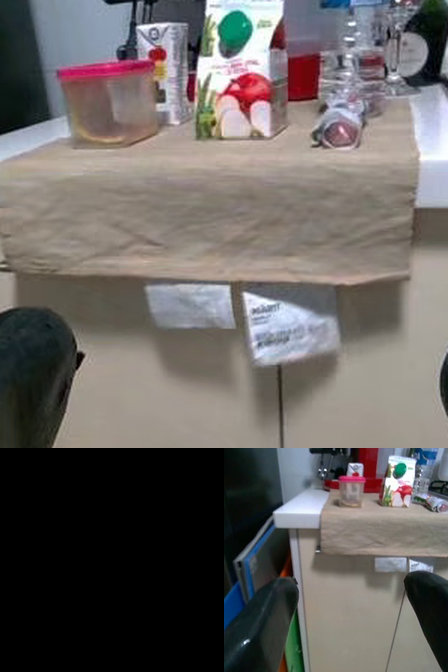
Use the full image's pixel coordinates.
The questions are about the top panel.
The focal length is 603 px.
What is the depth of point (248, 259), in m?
0.454
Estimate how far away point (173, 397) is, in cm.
56.7
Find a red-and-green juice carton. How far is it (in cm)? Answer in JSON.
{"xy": [244, 62], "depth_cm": 49.0}
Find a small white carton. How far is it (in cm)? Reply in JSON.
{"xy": [166, 62], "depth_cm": 59.7}
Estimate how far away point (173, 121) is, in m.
0.612
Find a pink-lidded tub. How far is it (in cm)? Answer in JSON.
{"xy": [109, 98], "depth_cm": 49.7}
